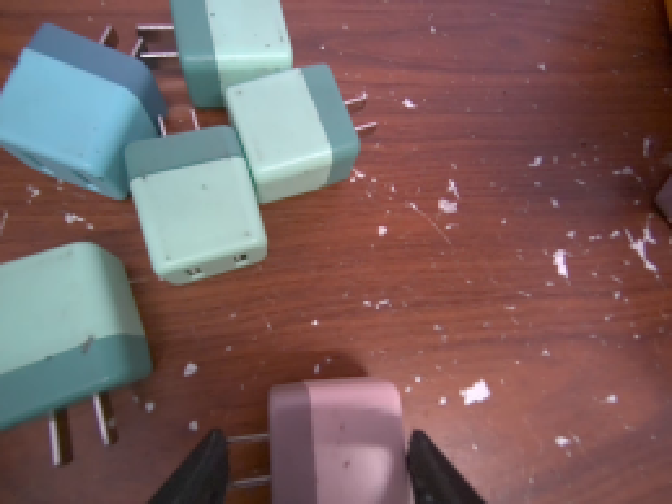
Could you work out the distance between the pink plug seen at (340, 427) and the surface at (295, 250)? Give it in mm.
70

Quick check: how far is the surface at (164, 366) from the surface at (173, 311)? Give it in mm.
20

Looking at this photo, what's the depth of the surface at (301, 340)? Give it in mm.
118

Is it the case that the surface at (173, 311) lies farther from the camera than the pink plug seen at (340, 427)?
yep

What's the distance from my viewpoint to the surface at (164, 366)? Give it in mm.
102

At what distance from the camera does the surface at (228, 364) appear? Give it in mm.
108

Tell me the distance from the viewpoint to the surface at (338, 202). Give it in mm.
139

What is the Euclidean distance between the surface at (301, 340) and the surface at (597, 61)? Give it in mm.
254

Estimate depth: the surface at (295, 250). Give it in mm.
127

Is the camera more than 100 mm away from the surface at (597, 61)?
yep

